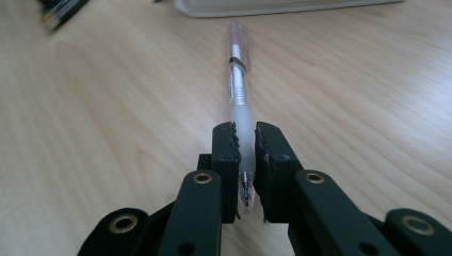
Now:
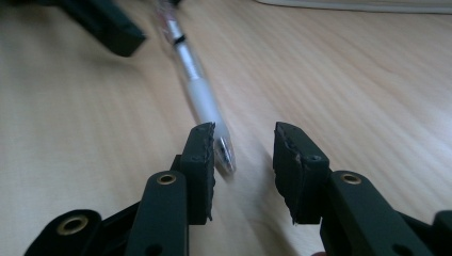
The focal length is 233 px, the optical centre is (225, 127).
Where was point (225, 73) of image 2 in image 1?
[163, 88]
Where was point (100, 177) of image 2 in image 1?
[46, 206]
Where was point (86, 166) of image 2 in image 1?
[32, 198]
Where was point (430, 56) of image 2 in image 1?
[347, 45]
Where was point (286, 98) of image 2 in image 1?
[220, 103]
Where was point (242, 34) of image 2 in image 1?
[178, 49]
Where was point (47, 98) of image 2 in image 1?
out of view
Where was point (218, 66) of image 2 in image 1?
[155, 83]
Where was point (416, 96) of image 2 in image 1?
[336, 83]
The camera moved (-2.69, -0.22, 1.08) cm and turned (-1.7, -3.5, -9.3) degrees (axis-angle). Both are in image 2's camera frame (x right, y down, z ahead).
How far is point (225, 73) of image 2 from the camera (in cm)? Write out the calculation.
Match in image 1: (163, 88)
Lens distortion: small
Without the rotation = (163, 88) rotated by (1.7, 3.5, 9.3) degrees = (185, 73)
Disparity in x = 185 − 225 = -40 px
Pixels from centre = 185 − 225 = -40 px
Depth = (focal length × move right − pixels from centre × move ahead) / disparity = (233 × (-2.69) − (-40) × 1.08) / (-40) = (-626.77 − (-43.2)) / (-40) = -583.57 / (-40) = 14.6 cm
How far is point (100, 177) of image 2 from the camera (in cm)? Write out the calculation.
Match in image 1: (46, 206)
Lens distortion: small
Without the rotation = (46, 206) rotated by (1.7, 3.5, 9.3) degrees = (60, 168)
Disparity in x = 60 − 100 = -40 px
Pixels from centre = 60 − 225 = -165 px
Depth = (focal length × move right − pixels from centre × move ahead) / disparity = (233 × (-2.69) − (-165) × 1.08) / (-40) = (-626.77 − (-178.2)) / (-40) = -448.57 / (-40) = 11.2 cm
